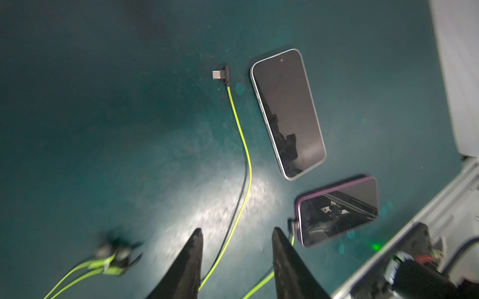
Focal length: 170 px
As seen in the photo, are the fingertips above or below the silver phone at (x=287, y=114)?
The fingertips appear below the silver phone at (x=287, y=114) in the photo.

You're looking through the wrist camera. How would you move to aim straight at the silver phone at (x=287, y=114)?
The lateral and vertical move bringing the gripper in line with the silver phone at (x=287, y=114) is 6.4 centimetres to the right and 2.4 centimetres up.

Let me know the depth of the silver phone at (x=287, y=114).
The silver phone at (x=287, y=114) appears at a camera distance of 21.4 centimetres.

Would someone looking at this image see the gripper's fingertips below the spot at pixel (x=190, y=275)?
No.

